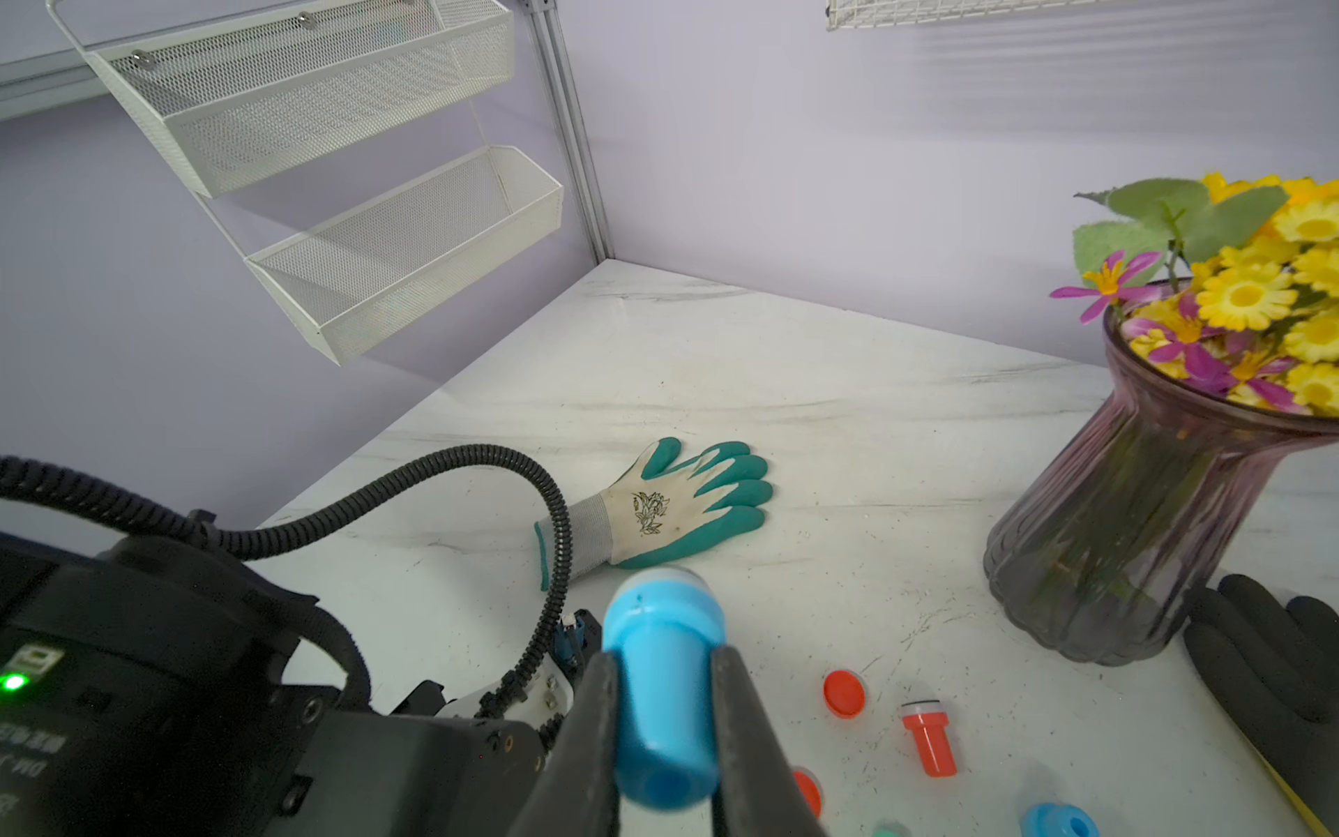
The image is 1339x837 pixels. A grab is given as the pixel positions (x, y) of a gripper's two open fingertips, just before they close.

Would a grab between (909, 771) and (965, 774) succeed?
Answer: Yes

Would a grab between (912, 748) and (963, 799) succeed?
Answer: No

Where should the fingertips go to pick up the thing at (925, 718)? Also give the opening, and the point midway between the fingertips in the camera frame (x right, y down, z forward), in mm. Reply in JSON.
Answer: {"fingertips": [[891, 745], [966, 744]], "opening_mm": 44, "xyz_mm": [165, 195, 290]}

